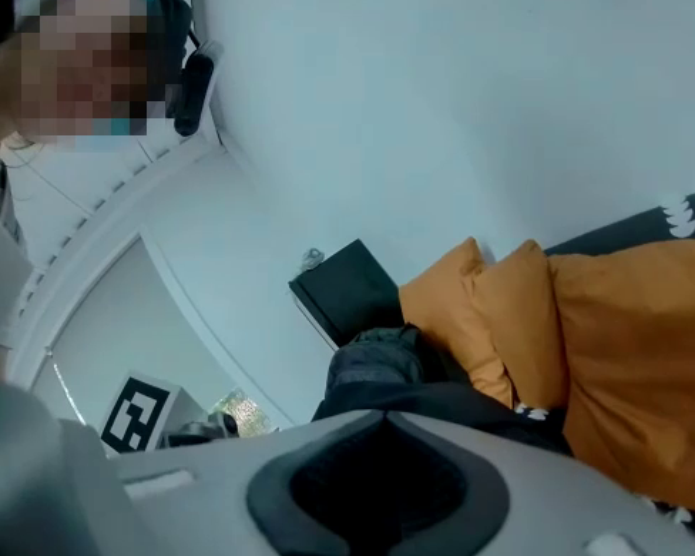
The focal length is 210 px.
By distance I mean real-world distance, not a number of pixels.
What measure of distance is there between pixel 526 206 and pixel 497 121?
0.18 metres

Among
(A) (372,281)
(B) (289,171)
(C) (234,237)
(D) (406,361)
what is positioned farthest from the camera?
(C) (234,237)

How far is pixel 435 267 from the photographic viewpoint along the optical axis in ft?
1.92

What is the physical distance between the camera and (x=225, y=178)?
1742mm

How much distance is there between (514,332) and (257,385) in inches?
62.19

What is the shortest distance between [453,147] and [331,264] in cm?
69.2

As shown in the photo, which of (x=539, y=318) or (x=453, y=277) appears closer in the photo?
(x=539, y=318)

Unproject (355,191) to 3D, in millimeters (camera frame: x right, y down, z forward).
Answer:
(25, -343, 839)

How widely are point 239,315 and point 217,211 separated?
871 mm

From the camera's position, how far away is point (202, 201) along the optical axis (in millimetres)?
1662

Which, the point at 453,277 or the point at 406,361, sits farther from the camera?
the point at 453,277

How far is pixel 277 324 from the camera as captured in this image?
1.50 m

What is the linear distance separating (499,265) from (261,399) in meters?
1.63

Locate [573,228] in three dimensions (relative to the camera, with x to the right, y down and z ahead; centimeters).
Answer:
(43.1, -11.4, 28.1)

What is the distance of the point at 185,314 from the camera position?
143.4cm

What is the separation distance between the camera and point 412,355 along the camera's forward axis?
0.41 meters

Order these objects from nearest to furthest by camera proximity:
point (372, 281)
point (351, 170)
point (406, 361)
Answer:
point (406, 361), point (351, 170), point (372, 281)

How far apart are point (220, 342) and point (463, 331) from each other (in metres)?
1.57

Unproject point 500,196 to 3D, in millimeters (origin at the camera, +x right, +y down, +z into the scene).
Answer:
(329, -193, 392)

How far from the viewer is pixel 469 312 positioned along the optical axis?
1.473ft

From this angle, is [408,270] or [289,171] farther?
[289,171]

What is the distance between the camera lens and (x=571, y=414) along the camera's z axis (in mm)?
208

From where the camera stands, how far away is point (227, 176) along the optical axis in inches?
68.89
